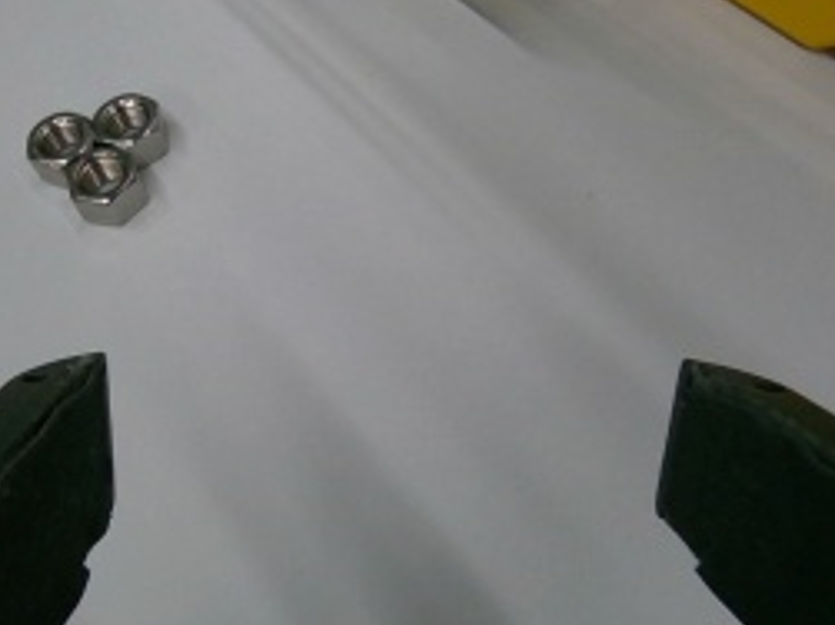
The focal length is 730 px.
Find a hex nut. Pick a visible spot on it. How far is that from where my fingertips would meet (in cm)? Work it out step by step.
Where the fingertips would meet: at (372, 380), depth ≈ 11.2 cm
Hex nut: at (64, 134), depth ≈ 23.5 cm
Ahead = object depth − fingertip depth = 23.5 − 11.2 = 12.3 cm
Right of the fingertips ≈ -9.0 cm
Down from the fingertips ≈ -7.3 cm
Distance = √(ahead² + right² + down²) = √(12.3² + (-9.0)² + (-7.3)²) = 16.9 cm
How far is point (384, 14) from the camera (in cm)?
25.0
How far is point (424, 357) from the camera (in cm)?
19.5
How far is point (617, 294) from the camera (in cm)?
19.6
